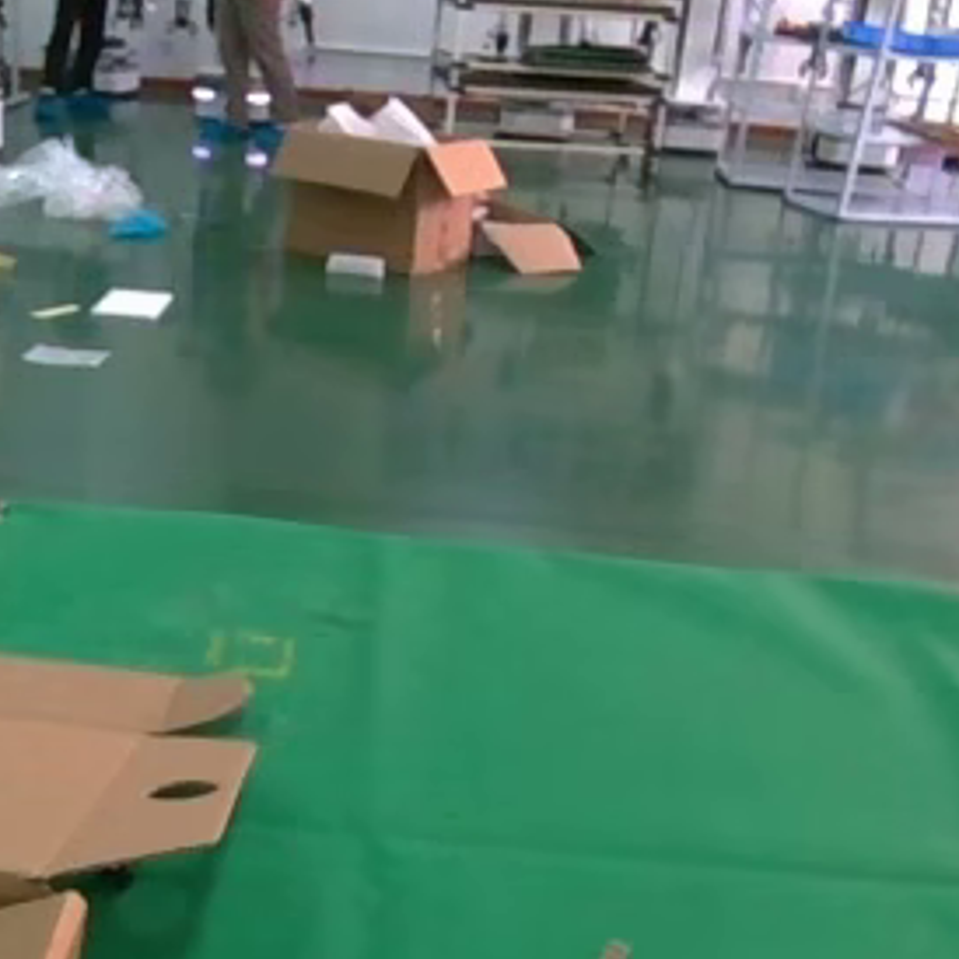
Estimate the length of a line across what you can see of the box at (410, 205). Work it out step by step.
True size: about 55.7 cm
Opposite edges: (293, 195), (474, 211)
Size in the image = sqrt((474 - 293)^2 + (211 - 195)^2) = 182 px
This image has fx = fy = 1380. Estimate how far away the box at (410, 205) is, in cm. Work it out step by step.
Distance = focal length * true size / size in the image = 1380 * 55.7 / 182 = 422.3 cm
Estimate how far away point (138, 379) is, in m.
3.199
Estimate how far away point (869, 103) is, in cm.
489.2
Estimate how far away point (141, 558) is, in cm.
72.2
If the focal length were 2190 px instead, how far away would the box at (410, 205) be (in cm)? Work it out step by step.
Distance = focal length * true size / size in the image = 2190 * 55.7 / 182 = 670.2 cm
